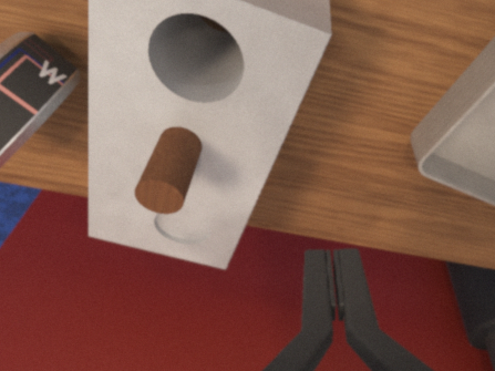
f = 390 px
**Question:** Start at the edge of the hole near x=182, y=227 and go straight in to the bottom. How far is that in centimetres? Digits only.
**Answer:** 0.3

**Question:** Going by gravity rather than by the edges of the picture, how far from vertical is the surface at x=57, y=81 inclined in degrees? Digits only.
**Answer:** 2

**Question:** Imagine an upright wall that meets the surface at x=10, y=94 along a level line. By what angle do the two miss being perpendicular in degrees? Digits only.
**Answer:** 61

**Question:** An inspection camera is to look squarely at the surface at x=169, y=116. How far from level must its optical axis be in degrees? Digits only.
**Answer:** 90

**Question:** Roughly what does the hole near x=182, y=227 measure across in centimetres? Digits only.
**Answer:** 3.3

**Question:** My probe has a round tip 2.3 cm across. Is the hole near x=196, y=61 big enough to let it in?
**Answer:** yep

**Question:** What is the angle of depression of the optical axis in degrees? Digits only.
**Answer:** 45

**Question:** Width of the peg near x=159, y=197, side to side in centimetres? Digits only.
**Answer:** 2.0

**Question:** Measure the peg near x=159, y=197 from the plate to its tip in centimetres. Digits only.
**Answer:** 3.5

